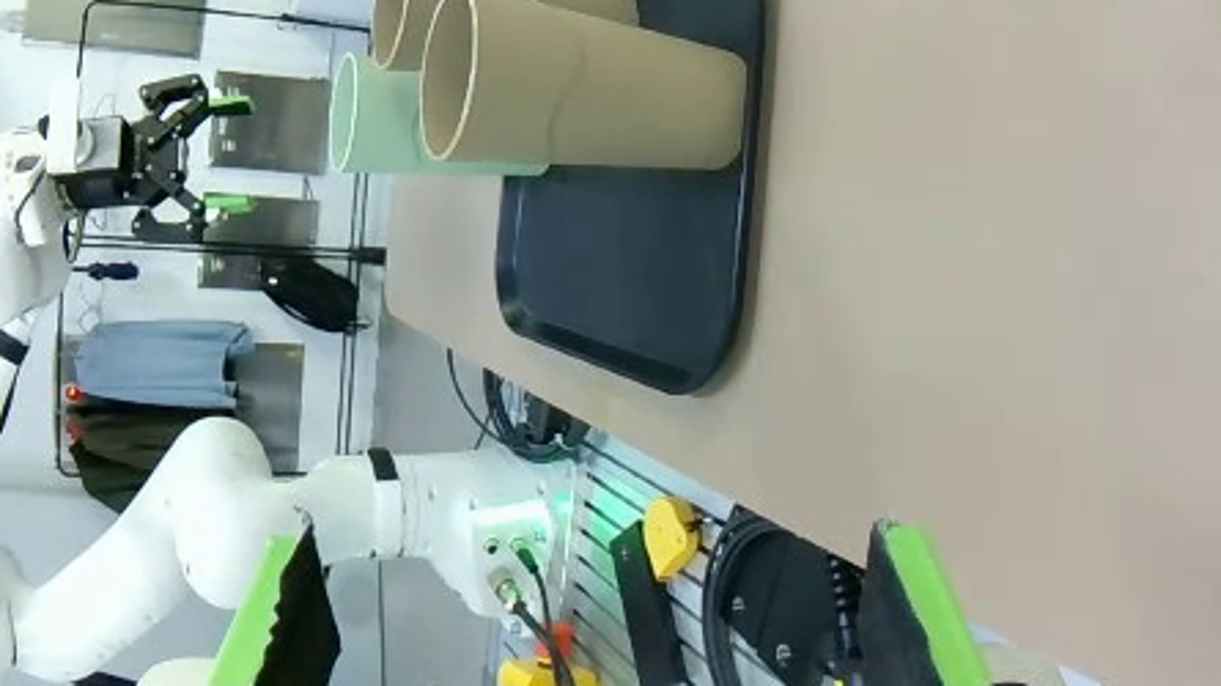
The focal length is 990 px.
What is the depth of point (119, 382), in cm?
386.0
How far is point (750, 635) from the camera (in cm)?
69.8
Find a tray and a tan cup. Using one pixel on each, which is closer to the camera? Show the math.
Tray: pixel (621, 262), depth ~ 63.5 cm
Tan cup: pixel (530, 83), depth ~ 44.5 cm
Comparison: 44.5 < 63.5
Answer: tan cup
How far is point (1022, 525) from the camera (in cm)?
33.9
